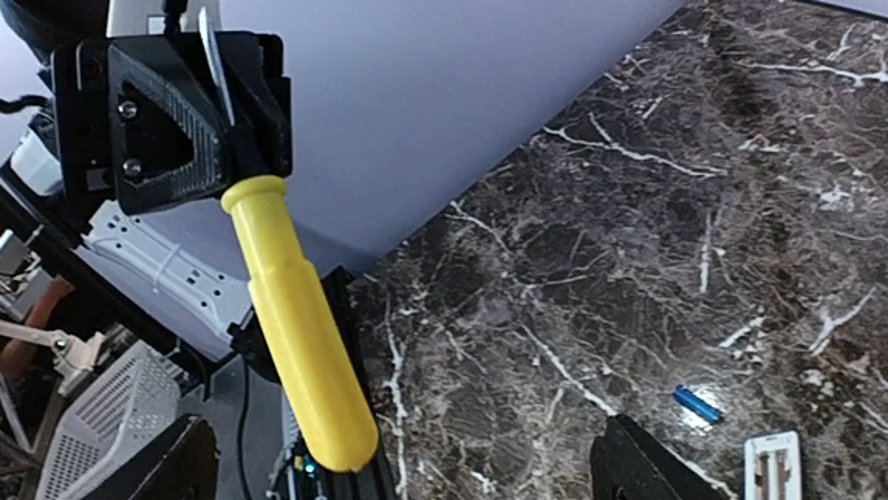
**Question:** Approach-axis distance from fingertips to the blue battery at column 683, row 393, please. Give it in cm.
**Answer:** The blue battery at column 683, row 393: 16.6 centimeters.

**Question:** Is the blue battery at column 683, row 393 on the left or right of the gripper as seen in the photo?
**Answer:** Right, no doubt.

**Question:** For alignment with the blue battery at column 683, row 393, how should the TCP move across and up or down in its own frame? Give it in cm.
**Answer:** Shift 20.0 centimeters right and 19.3 centimeters down.

